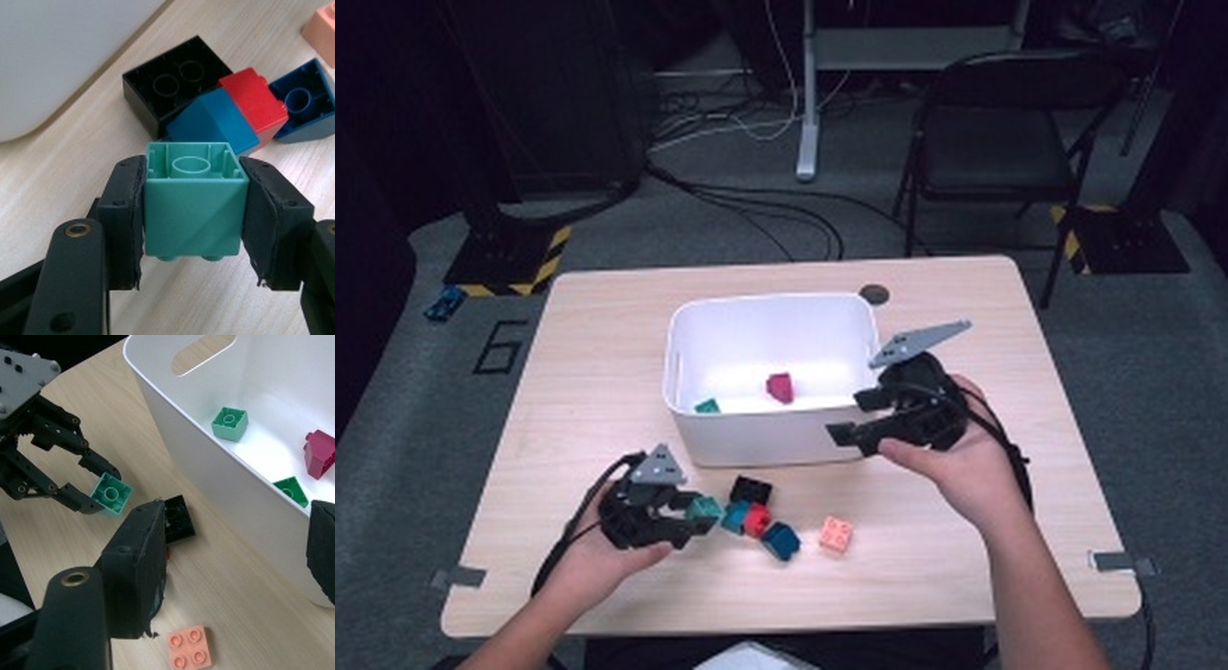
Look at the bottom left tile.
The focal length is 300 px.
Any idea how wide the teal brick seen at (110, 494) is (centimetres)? 3.3
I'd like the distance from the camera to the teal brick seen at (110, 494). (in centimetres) 29.6
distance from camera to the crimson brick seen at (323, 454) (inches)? 11.7
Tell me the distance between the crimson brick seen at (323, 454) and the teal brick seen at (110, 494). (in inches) 8.3
